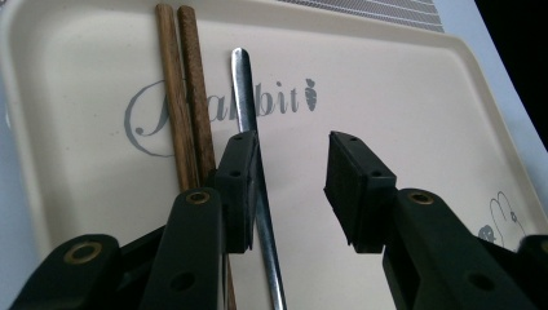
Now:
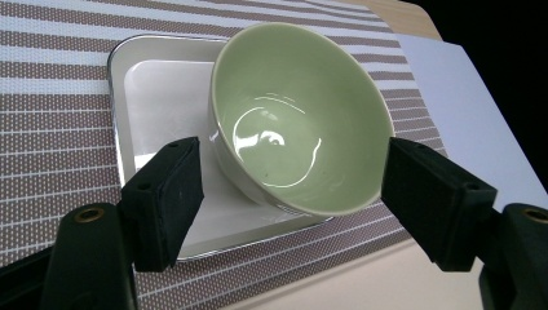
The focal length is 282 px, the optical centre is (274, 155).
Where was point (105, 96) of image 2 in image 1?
out of view
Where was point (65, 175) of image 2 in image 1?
out of view
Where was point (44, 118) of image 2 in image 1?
out of view
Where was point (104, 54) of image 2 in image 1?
out of view
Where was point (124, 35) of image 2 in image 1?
out of view
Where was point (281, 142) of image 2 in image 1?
out of view
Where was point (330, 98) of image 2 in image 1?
out of view
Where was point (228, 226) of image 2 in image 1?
out of view
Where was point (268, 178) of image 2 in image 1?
out of view
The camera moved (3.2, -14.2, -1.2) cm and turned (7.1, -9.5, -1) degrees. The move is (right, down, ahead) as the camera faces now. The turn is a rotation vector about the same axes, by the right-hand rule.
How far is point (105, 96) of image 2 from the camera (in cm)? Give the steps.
Same point in image 1: out of view, so can't triangulate
Depth ≈ 18.2 cm
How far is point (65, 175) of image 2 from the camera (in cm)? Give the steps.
Same point in image 1: out of view, so can't triangulate
Depth ≈ 15.6 cm
